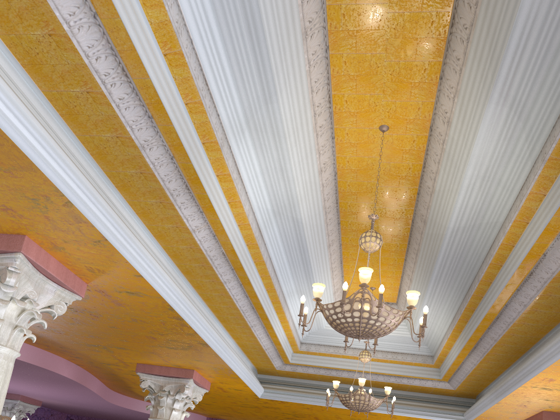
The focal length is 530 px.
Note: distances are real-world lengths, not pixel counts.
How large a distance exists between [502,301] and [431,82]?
2549 millimetres

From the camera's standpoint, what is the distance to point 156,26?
355 centimetres

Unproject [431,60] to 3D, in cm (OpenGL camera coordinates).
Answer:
(118, 112, -462)

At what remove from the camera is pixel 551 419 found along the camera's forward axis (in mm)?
7348

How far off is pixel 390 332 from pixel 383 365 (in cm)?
556

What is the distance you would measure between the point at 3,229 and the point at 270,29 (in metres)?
2.60

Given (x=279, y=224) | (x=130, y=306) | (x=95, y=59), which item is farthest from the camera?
(x=279, y=224)

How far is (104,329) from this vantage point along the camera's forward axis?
6.91 m

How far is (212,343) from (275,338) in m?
1.79

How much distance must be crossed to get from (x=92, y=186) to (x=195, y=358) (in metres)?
4.43

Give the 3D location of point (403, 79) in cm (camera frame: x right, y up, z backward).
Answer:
(102, 103, -483)

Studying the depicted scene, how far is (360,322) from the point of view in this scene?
165 inches

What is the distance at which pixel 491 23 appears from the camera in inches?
151

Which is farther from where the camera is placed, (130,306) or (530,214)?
(130,306)

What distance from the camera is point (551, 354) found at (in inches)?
211

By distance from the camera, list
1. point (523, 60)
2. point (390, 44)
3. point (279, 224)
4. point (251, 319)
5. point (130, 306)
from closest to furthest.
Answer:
point (523, 60), point (390, 44), point (130, 306), point (279, 224), point (251, 319)

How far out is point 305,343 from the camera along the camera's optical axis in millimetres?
9756

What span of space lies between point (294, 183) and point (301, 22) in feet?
5.31

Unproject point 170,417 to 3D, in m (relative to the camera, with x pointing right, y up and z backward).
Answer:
(-1.86, -3.44, -8.39)

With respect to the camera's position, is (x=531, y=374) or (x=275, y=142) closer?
(x=275, y=142)

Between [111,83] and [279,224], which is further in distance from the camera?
[279,224]

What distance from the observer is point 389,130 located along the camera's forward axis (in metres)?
5.38

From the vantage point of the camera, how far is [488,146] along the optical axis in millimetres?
4595
